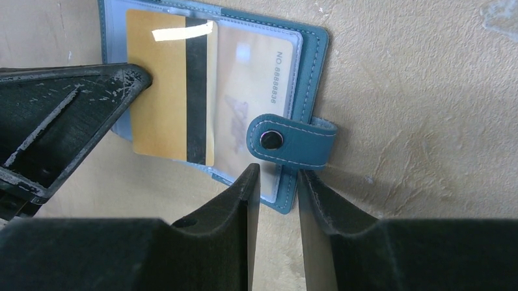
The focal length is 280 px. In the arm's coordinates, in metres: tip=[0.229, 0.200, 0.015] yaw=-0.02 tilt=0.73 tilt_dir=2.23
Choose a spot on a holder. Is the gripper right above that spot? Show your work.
Holder: pixel (317, 51)
Where the gripper would land: (281, 166)
Offset right in the picture ≈ 0.018 m
Offset up in the picture ≈ 0.060 m
Picture right, in the arm's axes = (cos(yaw), sin(yaw)) = (cos(-0.02), sin(-0.02)) = (1.000, -0.020)
Picture up, in the arm's axes = (-sin(yaw), cos(yaw)) = (0.020, 1.000)
Move = offset right × picture right + offset up × picture up = 0.018 × (1.000, -0.020) + 0.060 × (0.020, 1.000) = (0.019, 0.060) m
New position = tip + move = (0.229, 0.200) + (0.019, 0.060) = (0.248, 0.260) m
Distance to move = √(0.019² + 0.060²) = 0.063 m
Lined up (within 0.02 m)? 0.063 ≥ 0.02, so no
